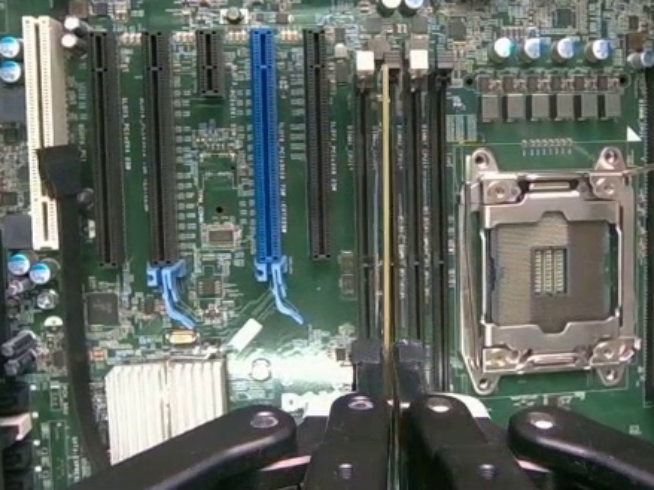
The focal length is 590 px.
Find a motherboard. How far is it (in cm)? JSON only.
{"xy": [352, 131], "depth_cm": 23.7}
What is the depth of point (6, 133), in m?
0.23
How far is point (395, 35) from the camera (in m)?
0.24
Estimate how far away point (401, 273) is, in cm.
23.9
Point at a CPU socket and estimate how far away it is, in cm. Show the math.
Pixel: (544, 239)
Edges: (544, 171), (551, 370)
Apparent span = √((551 − 544)² + (370 − 171)²) = 199 px
Actual span ≈ 8.4 cm
Depth = focal length × actual span ÷ apparent span = 590 × 8.4 ÷ 199 = 24.9 cm
